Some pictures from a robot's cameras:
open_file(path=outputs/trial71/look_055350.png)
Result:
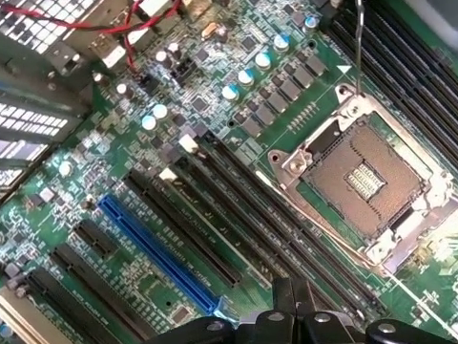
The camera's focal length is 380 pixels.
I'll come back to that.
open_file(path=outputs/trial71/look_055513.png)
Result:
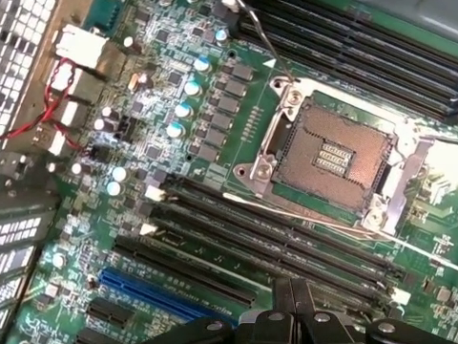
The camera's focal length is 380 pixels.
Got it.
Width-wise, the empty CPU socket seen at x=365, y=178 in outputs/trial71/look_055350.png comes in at 5.9 cm.
